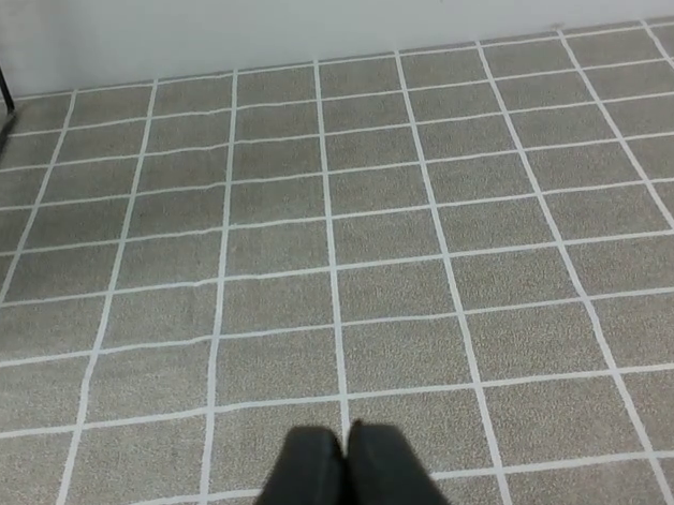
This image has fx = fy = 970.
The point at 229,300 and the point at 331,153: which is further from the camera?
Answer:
The point at 331,153 is deeper.
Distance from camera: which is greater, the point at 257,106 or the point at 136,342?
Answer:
I think the point at 257,106.
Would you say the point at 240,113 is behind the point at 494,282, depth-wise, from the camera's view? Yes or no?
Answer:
Yes
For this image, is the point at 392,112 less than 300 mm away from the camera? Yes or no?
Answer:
No
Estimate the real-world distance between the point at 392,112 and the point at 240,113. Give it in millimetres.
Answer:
Roughly 85 mm.
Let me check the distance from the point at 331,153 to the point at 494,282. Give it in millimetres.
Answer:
About 131 mm apart.
